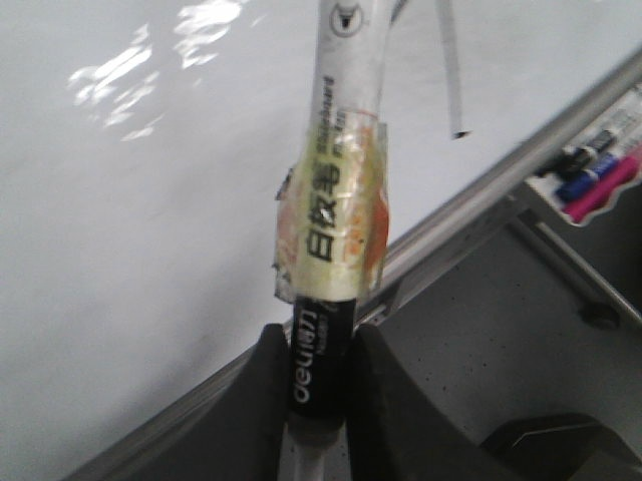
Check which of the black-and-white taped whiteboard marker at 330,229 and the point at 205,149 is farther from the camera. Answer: Farther: the point at 205,149
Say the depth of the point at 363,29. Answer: Close to 9.3cm.
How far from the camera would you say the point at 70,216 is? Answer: Estimated at 17.3cm.
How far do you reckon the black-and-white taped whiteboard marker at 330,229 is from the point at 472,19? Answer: Estimated: 18.4cm.
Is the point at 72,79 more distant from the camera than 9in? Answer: No.
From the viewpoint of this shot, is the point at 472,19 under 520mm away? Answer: Yes.
